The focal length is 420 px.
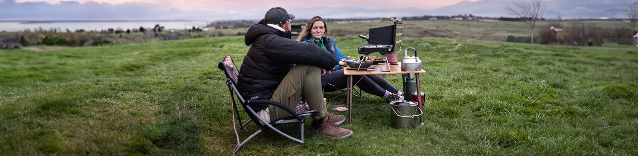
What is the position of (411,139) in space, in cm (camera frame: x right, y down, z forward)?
(98, 65, 442)

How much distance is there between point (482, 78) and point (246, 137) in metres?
5.48

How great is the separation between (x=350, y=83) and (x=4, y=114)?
4330 millimetres

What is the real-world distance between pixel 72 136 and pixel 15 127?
73 centimetres

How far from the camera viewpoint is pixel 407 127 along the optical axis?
15.7ft

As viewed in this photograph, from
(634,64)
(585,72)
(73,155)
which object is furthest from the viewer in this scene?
(634,64)

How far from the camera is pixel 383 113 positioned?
549cm

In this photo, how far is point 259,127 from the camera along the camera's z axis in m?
4.94

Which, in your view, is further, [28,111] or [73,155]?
[28,111]

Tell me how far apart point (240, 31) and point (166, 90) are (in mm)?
26064

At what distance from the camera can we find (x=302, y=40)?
5906 mm

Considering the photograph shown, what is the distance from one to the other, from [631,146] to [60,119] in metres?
6.44

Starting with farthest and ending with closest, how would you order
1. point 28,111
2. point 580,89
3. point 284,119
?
point 580,89, point 28,111, point 284,119

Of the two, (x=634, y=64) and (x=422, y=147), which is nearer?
(x=422, y=147)

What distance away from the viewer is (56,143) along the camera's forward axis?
12.0ft

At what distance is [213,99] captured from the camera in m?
6.33

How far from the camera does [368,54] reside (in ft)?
16.5

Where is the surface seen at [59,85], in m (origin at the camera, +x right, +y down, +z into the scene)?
(-5.33, 0.16, 8.57)

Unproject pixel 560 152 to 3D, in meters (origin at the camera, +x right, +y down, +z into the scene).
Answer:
(2.36, 0.73, 4.08)

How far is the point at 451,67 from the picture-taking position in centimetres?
1000

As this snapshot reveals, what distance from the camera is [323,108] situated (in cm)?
427

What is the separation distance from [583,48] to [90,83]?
1576cm

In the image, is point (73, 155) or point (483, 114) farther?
point (483, 114)
